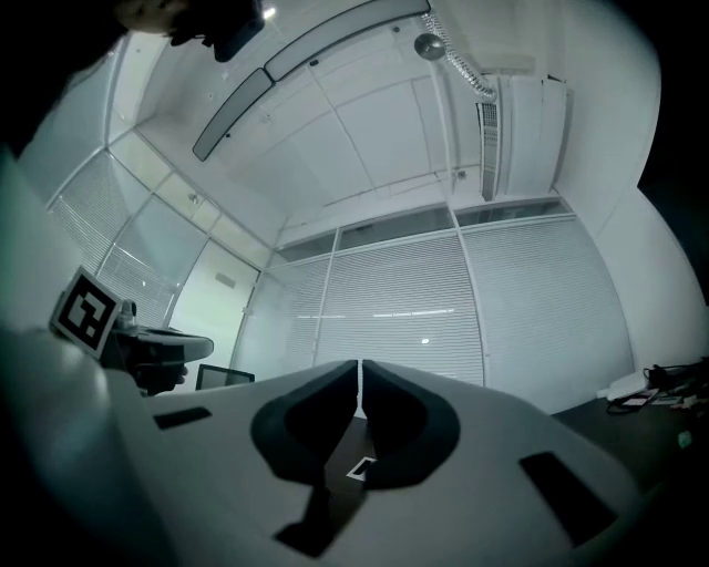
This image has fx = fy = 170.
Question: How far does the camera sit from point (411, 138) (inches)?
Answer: 60.7 in.

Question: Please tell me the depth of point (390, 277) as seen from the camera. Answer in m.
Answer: 1.437 m.

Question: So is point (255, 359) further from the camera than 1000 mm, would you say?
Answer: Yes.

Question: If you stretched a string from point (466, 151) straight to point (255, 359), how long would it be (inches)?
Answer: 139.1 in.

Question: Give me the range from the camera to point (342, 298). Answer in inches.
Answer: 60.8 in.

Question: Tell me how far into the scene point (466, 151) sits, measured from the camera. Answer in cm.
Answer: 151.4 cm.

